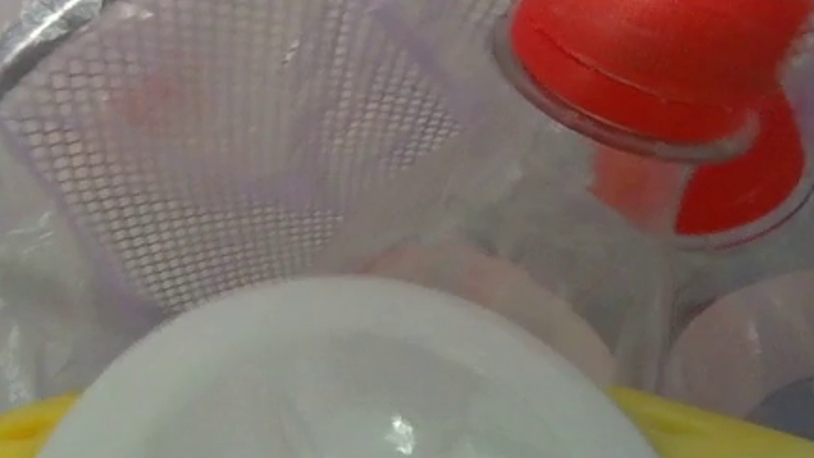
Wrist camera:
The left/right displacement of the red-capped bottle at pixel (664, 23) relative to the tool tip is 1.3 in to the right.
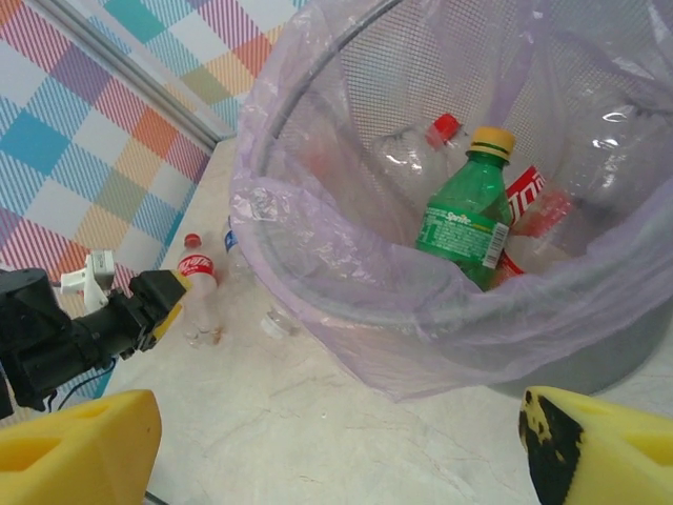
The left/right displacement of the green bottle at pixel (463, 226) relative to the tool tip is 3.4 in to the right.
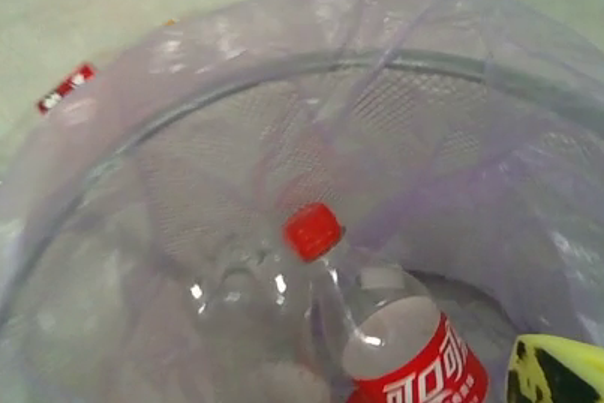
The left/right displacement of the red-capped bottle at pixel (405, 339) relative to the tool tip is 3.3 in to the right.
